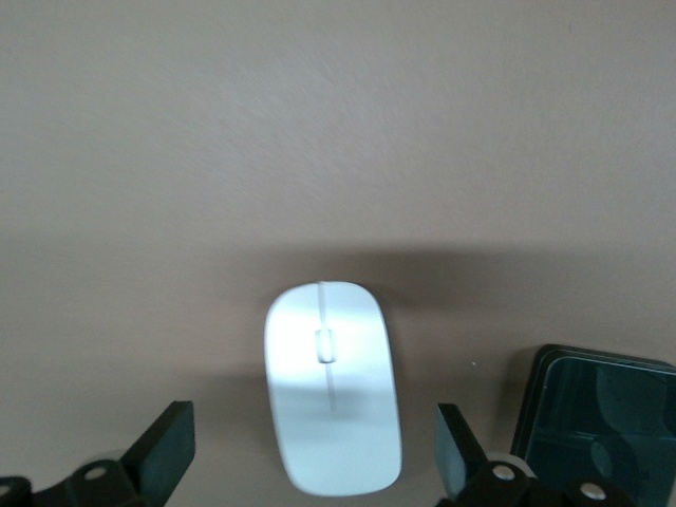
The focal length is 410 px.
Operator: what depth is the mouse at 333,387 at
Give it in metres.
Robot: 0.194 m
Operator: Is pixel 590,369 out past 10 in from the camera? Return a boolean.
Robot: false
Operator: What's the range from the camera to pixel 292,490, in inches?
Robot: 9.0 in
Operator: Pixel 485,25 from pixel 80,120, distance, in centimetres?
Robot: 19.9 cm
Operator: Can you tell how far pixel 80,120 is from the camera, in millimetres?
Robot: 201 mm
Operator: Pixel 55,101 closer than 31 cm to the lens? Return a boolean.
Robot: true
